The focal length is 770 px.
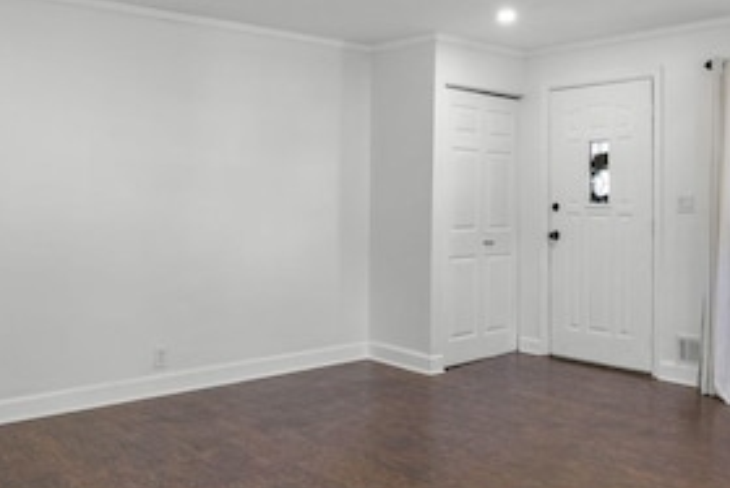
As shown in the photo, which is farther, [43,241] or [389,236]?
[389,236]

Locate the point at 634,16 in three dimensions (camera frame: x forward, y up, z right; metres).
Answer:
(4.97, 1.57, 1.86)

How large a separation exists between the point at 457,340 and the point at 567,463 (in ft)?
7.46

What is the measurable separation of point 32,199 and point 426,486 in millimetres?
3030

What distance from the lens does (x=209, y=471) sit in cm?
403

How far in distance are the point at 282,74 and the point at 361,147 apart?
85 cm

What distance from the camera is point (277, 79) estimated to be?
5.97 m

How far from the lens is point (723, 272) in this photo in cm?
474

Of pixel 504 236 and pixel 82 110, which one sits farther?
pixel 504 236

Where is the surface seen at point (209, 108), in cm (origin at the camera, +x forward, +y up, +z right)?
(568, 97, -105)

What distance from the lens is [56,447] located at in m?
4.52

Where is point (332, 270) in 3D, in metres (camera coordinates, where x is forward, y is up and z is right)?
(6.29, -0.20, -0.22)

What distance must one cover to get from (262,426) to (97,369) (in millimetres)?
1271

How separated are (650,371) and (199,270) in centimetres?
334

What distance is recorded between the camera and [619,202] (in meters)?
5.65

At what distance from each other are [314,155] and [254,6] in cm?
136

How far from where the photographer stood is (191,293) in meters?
5.67

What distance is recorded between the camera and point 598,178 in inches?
229

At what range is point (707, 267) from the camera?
16.1 feet

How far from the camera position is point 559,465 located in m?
3.78

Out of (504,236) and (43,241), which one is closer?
(43,241)
